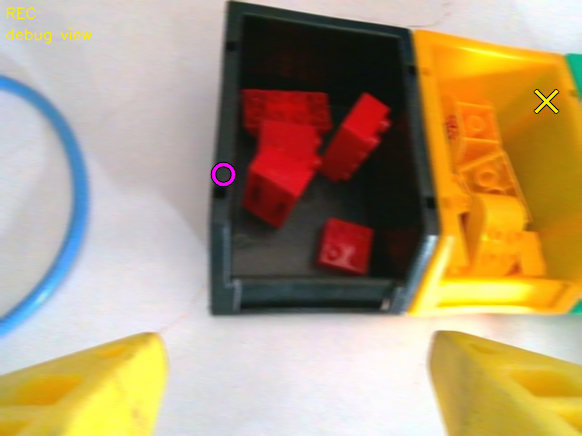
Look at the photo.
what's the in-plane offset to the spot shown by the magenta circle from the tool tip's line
Left: 3.6 cm, up: 1.5 cm.
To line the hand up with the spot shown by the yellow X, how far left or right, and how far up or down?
Right: 18.2 cm, up: 3.7 cm.
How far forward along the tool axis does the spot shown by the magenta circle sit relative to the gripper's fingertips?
9.9 cm.
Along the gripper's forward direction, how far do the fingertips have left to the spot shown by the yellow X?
20.0 cm.
